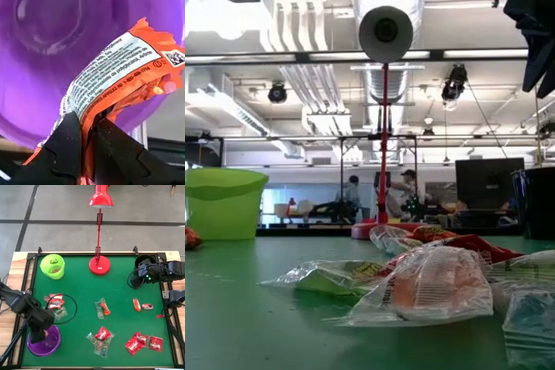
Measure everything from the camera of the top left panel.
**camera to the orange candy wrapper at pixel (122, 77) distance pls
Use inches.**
4 inches

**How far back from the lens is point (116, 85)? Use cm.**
9 centimetres

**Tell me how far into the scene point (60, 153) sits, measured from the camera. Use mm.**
72 millimetres

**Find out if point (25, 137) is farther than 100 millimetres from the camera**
yes

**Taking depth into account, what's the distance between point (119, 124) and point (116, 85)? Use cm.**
14 centimetres

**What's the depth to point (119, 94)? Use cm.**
9 centimetres

